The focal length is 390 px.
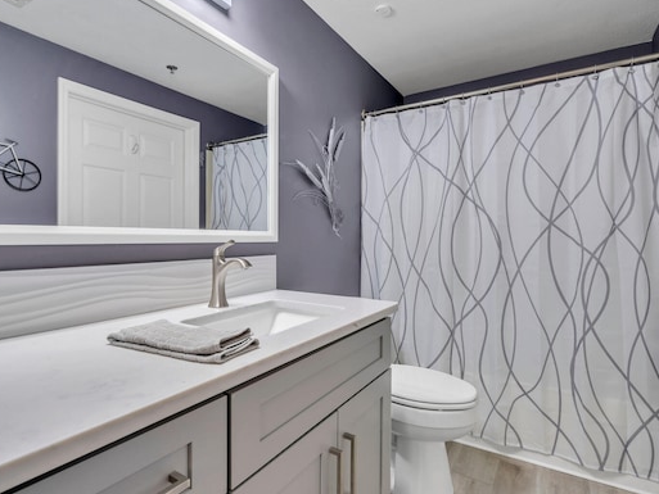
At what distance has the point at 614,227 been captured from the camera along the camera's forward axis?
68.8 inches

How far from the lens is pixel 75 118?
100 centimetres

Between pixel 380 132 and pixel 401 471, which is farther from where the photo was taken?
pixel 380 132

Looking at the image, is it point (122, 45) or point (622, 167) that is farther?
point (622, 167)

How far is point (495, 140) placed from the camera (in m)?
2.00

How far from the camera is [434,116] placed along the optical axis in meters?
2.17

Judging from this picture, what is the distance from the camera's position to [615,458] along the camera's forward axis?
180 centimetres

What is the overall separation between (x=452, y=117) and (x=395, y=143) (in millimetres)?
354

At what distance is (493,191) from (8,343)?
1.98 metres

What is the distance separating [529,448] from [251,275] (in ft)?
5.29

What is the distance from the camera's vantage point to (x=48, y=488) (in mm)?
483

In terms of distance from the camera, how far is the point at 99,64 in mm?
1057

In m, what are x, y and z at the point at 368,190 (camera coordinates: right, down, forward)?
(0.24, -0.35, 2.41)

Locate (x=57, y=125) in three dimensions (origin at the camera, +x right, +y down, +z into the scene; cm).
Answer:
(-68, -31, 97)

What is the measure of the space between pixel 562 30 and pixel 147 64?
2.14 m

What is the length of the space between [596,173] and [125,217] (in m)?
1.93

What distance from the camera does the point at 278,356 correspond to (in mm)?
806

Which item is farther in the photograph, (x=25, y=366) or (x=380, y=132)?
(x=380, y=132)

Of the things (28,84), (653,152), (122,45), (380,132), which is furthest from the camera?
(380,132)

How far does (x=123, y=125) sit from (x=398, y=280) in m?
1.63

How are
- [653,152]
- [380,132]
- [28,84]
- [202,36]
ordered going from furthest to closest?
[380,132], [653,152], [202,36], [28,84]

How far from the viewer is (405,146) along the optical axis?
7.44 ft

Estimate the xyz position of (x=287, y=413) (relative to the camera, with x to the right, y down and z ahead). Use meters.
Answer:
(-0.09, 0.36, 0.87)
